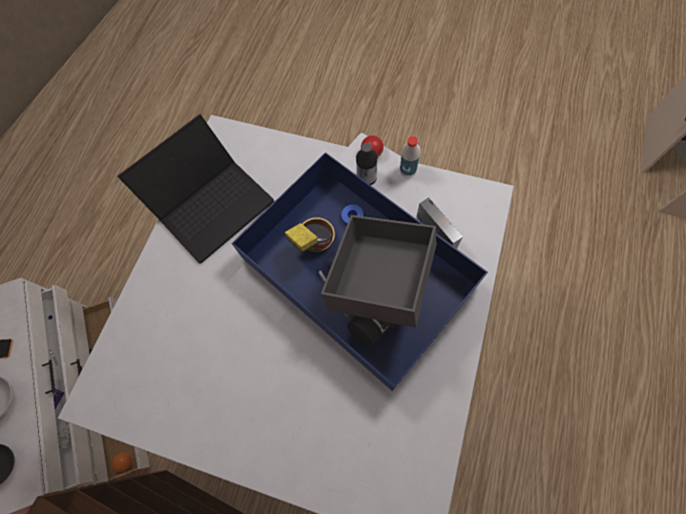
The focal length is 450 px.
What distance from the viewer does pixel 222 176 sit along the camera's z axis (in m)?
1.484

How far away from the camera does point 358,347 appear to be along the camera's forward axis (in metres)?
1.270

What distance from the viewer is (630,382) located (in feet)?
6.605

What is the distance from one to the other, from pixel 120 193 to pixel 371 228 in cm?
184.4

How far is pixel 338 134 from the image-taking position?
257.4 cm

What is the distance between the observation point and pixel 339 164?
53.44 inches

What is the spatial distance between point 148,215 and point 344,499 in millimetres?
1892

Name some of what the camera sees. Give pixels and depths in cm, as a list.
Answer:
- bottle [409, 157]: 135.2 cm
- laptop [197, 189]: 146.6 cm
- sponge [301, 237]: 127.1 cm
- bin [381, 270]: 122.6 cm

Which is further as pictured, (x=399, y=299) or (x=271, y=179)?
(x=271, y=179)

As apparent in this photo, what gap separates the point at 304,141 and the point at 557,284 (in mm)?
1459

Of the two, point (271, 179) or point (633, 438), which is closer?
point (271, 179)

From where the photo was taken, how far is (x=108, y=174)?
255.9cm

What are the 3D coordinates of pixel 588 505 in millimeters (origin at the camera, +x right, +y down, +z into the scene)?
(1014, 1029, 1854)

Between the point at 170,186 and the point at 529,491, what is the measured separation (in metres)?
1.856

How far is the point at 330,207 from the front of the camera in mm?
1433

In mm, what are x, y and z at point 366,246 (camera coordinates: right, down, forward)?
(68, -31, 1282)

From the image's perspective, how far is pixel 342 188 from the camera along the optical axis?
1.456m
